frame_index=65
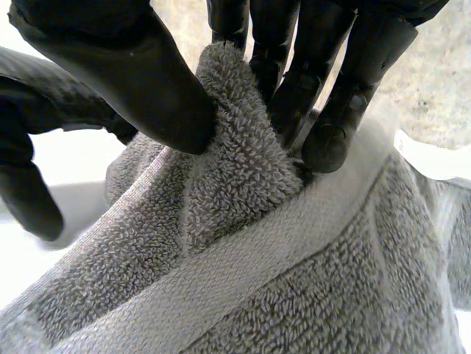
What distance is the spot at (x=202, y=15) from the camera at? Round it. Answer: That's 30 in.
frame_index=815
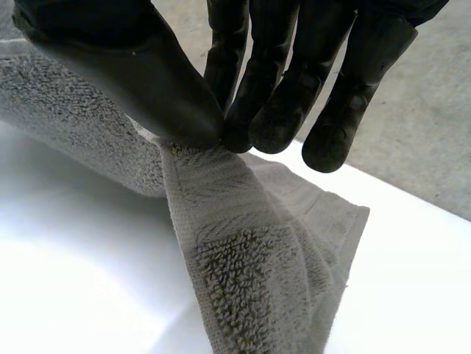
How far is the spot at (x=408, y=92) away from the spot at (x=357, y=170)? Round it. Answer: Roughly 7 in.
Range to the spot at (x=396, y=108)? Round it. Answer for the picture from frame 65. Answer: Somewhere near 24 in.
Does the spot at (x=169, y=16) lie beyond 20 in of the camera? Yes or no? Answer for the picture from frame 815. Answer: Yes
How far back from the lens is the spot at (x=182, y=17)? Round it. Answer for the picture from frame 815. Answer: Looks like 29 in.
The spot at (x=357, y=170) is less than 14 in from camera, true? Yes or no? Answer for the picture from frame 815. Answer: No
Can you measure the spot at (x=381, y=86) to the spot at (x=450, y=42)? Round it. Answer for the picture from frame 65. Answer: Approximately 5 in.
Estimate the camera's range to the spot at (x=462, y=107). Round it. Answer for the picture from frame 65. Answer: 21 in from the camera.
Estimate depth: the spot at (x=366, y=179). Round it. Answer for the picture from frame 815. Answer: Depth: 22 in.
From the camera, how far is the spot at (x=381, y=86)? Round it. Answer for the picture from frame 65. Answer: The camera is 24 in from the spot at (x=381, y=86).
